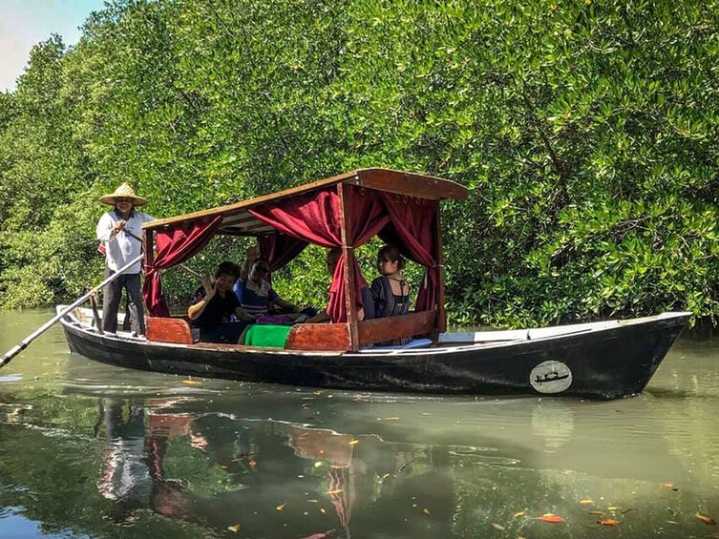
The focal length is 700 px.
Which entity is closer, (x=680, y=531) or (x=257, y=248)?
(x=680, y=531)

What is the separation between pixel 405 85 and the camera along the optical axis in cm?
1015

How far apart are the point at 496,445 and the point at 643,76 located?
5424 mm

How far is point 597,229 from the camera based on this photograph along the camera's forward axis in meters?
8.02

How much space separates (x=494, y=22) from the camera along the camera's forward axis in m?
9.07

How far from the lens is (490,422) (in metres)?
5.48

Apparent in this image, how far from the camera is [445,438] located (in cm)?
508

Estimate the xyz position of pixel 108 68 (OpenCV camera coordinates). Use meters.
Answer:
(-5.77, -4.63, 16.06)

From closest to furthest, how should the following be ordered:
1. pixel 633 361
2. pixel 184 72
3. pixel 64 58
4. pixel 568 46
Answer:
pixel 633 361, pixel 568 46, pixel 184 72, pixel 64 58

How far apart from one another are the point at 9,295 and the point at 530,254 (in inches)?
781

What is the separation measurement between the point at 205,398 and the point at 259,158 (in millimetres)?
7032

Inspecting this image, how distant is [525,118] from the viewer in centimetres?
968

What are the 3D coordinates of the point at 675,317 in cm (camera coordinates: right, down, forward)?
(249, 38, 548)

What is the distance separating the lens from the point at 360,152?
12336 millimetres

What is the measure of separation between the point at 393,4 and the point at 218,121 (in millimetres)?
4151

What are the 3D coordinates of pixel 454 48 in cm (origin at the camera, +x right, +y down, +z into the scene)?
(126, -293, 921)

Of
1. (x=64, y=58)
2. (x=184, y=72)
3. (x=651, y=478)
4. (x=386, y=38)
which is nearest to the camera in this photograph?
(x=651, y=478)

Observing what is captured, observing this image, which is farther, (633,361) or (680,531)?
(633,361)

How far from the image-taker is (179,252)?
8.00 m

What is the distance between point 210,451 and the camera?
194 inches

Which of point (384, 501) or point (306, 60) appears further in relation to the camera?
point (306, 60)

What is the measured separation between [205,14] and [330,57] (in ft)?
8.18

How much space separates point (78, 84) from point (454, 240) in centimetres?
1972
